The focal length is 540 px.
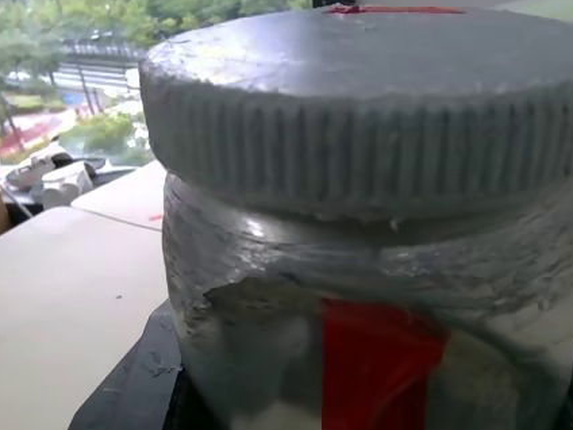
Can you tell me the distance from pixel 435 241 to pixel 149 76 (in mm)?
35

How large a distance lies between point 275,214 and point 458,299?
2.1 cm

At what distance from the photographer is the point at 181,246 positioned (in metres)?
0.06

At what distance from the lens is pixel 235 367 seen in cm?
5.9

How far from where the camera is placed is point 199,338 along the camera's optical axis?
2.39 inches

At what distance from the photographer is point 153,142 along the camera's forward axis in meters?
0.06

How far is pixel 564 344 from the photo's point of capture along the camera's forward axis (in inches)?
2.28

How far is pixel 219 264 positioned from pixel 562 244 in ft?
0.12

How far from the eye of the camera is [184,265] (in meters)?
0.06

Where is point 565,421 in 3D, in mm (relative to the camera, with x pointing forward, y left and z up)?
(61, -33, -25)

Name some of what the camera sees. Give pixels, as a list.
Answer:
- jar [376,392]

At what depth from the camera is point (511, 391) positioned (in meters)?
0.06

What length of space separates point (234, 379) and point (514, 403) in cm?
3.1

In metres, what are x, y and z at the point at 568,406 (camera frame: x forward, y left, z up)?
(0.060, -0.034, -0.023)

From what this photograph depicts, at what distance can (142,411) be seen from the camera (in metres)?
0.06
